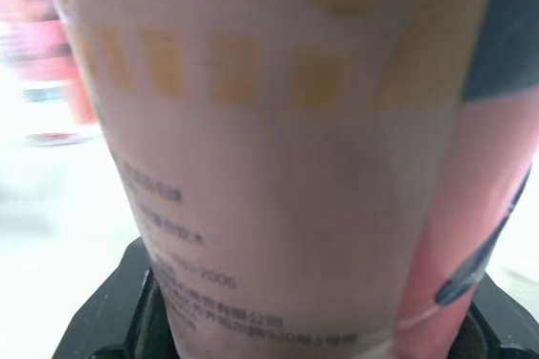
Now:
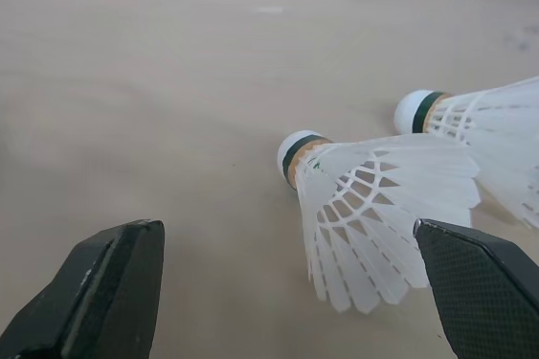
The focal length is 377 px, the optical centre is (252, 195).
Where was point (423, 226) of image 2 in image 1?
on the gripper
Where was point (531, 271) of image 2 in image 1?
on the gripper
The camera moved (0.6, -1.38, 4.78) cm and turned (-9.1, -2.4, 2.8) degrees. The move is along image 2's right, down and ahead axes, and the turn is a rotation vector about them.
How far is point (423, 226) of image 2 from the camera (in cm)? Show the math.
Same point in image 1: it moves with the camera, so can't triangulate
Depth by eye ≈ 9.9 cm
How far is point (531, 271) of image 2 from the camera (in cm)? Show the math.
Same point in image 1: it moves with the camera, so can't triangulate
Depth by eye ≈ 6.7 cm
